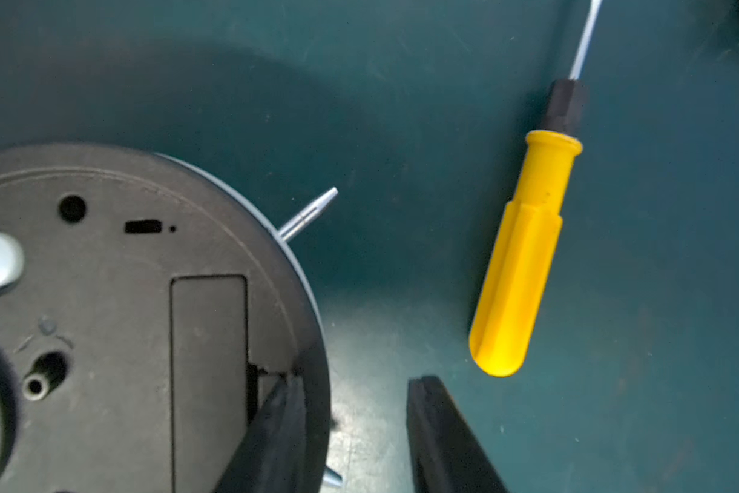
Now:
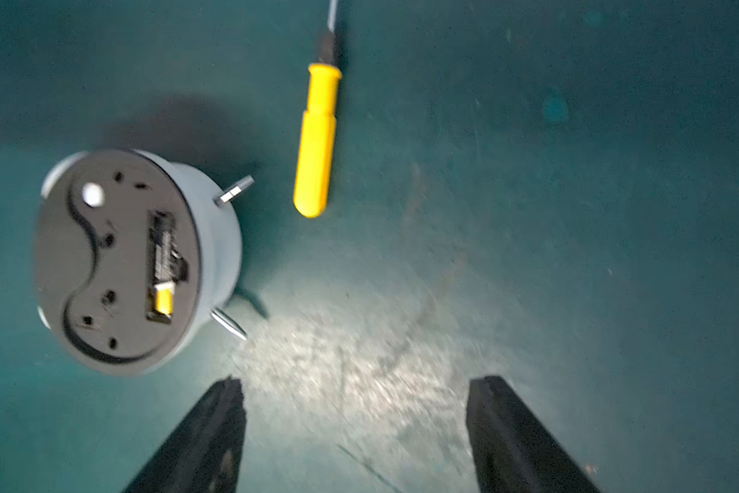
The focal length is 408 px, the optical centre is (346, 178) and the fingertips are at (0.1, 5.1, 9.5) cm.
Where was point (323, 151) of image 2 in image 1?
[538, 272]
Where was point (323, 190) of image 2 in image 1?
[526, 335]
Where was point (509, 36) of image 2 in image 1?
out of view
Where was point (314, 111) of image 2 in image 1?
[537, 203]
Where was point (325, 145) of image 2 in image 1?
[543, 261]
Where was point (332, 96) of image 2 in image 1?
[564, 186]
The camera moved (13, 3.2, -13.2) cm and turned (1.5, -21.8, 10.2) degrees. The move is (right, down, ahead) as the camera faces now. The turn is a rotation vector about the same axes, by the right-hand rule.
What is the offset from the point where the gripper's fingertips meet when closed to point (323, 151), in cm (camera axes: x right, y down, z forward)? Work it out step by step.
In image 1: (538, 272)
Lens distortion: small
Without the rotation = (538, 272) rotated by (-1.5, 21.8, -10.2) degrees = (808, 252)
Shift in x = 808 - 323 = 485 px
Pixels from centre = 808 - 346 = 462 px
Depth = (focal length * move right - pixels from centre * move ahead) / shift = (408 * 13 - 462 * (-13.2)) / 485 = (5304 - (-6098.4)) / 485 = 11402.4 / 485 = 23.5 cm
Right of the camera ~ -1.4 cm
Down from the camera ~ -1.4 cm
Offset = (right, down, depth) - fingertips = (-1.4, -1.4, 23.5) - (0.1, 5.1, 9.5) = (-1.5, -6.5, 14.0) cm
Between the fingers? no
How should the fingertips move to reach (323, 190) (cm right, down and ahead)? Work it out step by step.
In image 1: (526, 335)
Lens distortion: small
Without the rotation = (526, 335) rotated by (-1.5, 21.8, -10.2) degrees = (806, 338)
Shift in x = 806 - 323 = 483 px
Pixels from centre = 806 - 346 = 460 px
Depth = (focal length * move right - pixels from centre * move ahead) / shift = (408 * 13 - 460 * (-13.2)) / 483 = (5304 - (-6072)) / 483 = 11376 / 483 = 23.6 cm
Right of the camera = (x - centre x) * depth / focal length = (323 - 346) * 23.6 / 408 = -1.3 cm
Down from the camera = (y - centre y) * depth / focal length = (190 - 178) * 23.6 / 408 = 0.7 cm
Offset = (right, down, depth) - fingertips = (-1.3, 0.7, 23.6) - (0.1, 5.1, 9.5) = (-1.4, -4.4, 14.1) cm
Between the fingers? no
